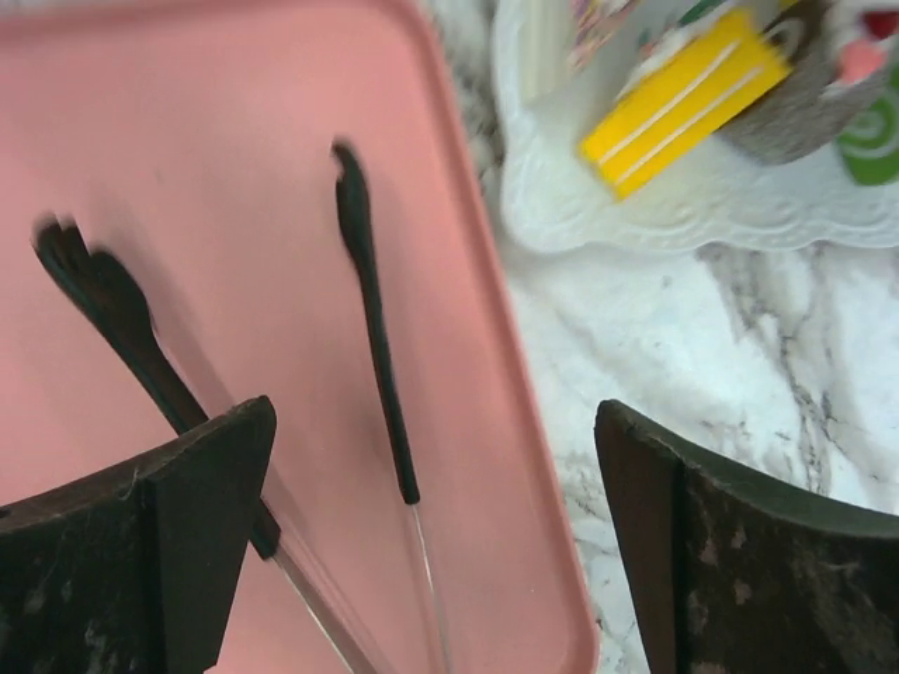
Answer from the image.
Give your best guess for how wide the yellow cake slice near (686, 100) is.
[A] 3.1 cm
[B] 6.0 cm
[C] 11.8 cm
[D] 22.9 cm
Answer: A
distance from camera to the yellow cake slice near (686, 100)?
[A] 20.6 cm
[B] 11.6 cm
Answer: A
